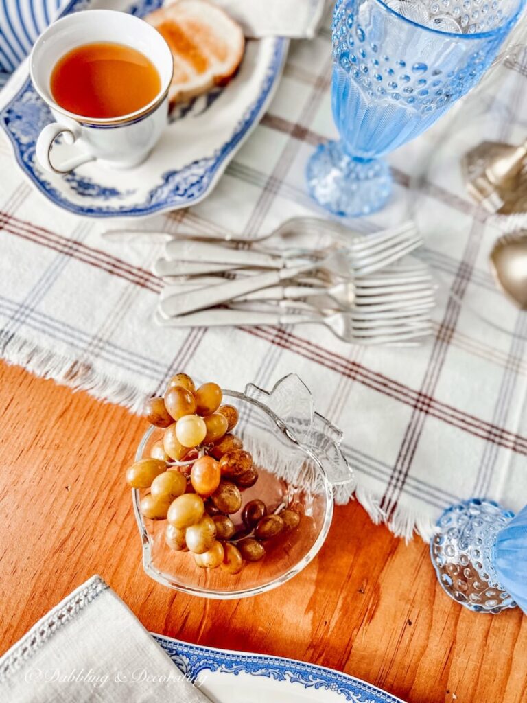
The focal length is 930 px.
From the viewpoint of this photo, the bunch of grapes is 19.9 in away.
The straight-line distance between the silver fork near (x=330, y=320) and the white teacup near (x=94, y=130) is 7.8 in.
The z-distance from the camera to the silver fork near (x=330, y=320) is 24.8 in.
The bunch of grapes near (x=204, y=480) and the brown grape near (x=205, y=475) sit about 0.1 in from each other.
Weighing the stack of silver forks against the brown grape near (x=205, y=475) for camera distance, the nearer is the brown grape.
